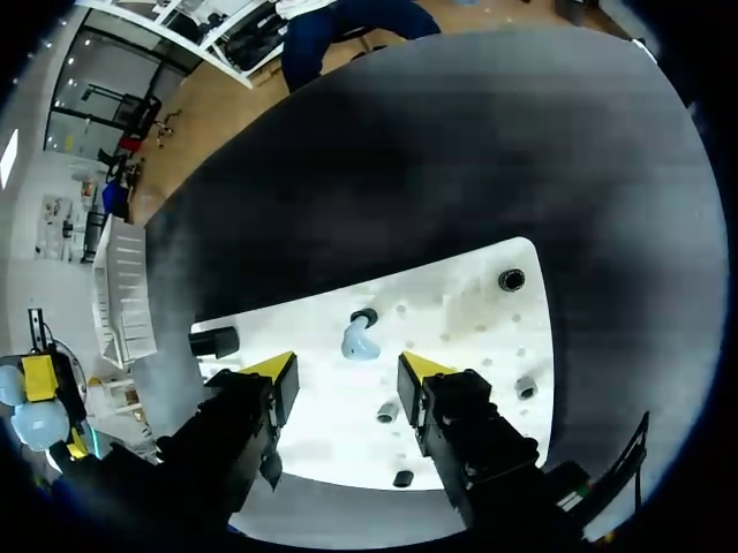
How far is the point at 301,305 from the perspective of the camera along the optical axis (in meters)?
0.155

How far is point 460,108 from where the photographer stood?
4.87 inches

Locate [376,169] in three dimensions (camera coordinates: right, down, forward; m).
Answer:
(0.013, -0.063, 0.146)

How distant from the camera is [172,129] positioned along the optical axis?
6.321ft

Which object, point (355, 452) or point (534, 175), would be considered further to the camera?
point (355, 452)

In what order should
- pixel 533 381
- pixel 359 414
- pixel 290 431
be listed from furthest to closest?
pixel 290 431
pixel 359 414
pixel 533 381

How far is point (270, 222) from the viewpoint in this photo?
0.179 metres

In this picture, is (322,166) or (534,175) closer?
(534,175)

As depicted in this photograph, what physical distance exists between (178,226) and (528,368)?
1.203ft

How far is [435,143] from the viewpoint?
0.131 metres

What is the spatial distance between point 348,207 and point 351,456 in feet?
0.576

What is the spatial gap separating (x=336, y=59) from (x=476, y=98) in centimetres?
154.8

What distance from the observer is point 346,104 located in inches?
6.16

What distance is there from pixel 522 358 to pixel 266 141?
24.9 centimetres

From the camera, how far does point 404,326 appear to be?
0.129m

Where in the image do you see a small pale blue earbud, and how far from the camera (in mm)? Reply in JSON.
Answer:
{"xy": [356, 339], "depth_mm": 105}

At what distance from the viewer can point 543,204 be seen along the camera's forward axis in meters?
0.105

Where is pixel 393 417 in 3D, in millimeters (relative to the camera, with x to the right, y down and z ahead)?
(22, 85, 120)
